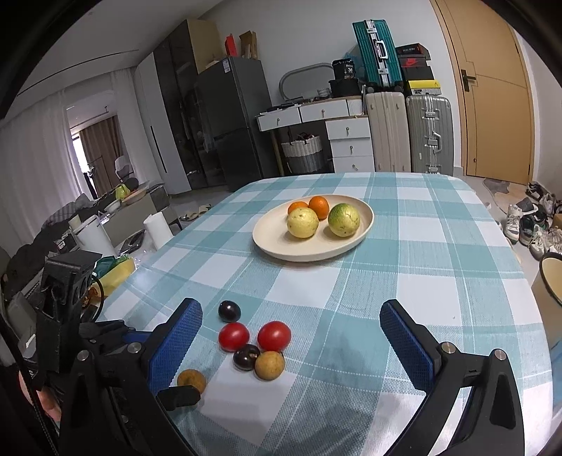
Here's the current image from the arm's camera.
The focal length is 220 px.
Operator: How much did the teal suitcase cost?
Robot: I can't tell its price from the photo.
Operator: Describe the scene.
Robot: A cluttered room is seen from above a covered table, with gripper fingers in the foreground. Small round items lie loose on the table, and a plate farther back holds more fruit. Behind it are suitcases, a white desk with drawers, a dark fridge, a wooden door and a pile of shoes.
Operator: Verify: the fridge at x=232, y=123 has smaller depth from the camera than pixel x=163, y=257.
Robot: no
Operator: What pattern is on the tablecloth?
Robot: Checks with stripes
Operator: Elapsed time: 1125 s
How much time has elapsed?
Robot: 1125 s have elapsed.
